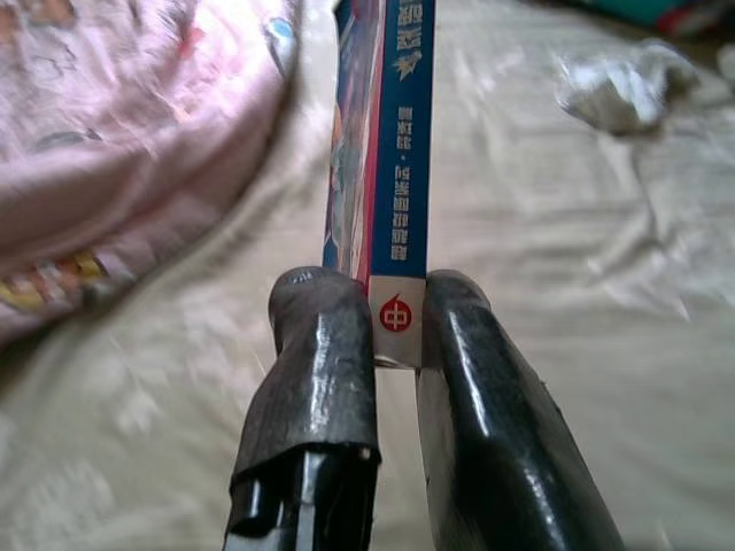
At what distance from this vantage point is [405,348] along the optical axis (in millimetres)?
87

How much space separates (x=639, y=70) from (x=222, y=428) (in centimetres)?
67.6

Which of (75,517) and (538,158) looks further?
(538,158)

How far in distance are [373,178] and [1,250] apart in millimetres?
397

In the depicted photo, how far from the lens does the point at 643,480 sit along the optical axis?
1.005 feet

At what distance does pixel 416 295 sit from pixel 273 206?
40.4 centimetres

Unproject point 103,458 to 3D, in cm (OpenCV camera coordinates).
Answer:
(-17.6, 12.9, 31.0)

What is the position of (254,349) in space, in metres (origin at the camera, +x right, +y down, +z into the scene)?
(-0.087, 0.064, 0.366)

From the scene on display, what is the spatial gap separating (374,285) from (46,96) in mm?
631

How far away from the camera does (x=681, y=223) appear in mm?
474

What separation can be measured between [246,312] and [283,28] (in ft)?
1.375

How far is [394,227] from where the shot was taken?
3.59 inches

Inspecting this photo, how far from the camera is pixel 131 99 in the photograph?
527 mm

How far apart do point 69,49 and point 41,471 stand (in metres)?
0.567

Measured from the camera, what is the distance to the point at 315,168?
508 mm

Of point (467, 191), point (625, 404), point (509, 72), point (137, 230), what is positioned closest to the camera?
point (625, 404)

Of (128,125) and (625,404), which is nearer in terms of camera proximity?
(625,404)

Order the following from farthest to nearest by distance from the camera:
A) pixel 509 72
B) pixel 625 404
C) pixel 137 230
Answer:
pixel 509 72
pixel 137 230
pixel 625 404

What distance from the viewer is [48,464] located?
0.309 metres

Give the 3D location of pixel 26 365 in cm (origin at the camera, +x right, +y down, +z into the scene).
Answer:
(-25.9, 7.5, 35.2)

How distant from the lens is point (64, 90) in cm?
55.5

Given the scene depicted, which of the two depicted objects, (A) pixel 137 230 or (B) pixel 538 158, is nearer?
(A) pixel 137 230

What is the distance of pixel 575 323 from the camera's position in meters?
0.391
